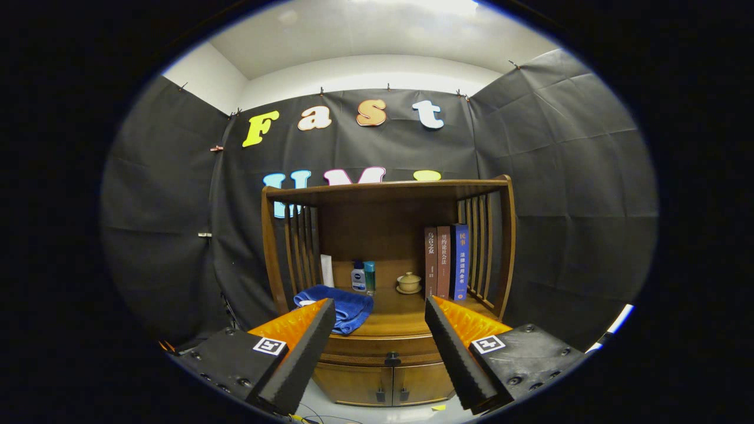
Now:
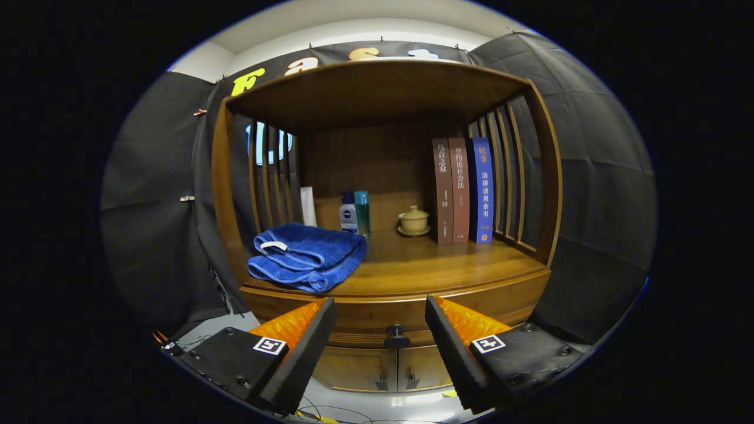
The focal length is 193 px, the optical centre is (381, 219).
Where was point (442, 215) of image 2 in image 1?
[429, 283]
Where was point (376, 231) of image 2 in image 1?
[380, 287]
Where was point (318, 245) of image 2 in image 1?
[341, 304]
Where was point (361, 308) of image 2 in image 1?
[371, 345]
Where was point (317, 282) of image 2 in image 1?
[344, 328]
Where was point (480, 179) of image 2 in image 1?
[459, 258]
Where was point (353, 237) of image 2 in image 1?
[364, 298]
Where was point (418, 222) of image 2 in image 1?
[412, 285]
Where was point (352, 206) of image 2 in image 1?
[361, 271]
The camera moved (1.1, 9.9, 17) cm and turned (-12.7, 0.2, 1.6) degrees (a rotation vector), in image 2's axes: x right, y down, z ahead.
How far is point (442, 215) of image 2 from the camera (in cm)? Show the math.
Same point in image 1: (429, 283)
Lens distortion: too large to triangulate
Estimated depth ≈ 41.1 cm
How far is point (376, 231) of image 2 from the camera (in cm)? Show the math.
Same point in image 1: (380, 287)
Lens distortion: too large to triangulate
Estimated depth ≈ 58.1 cm
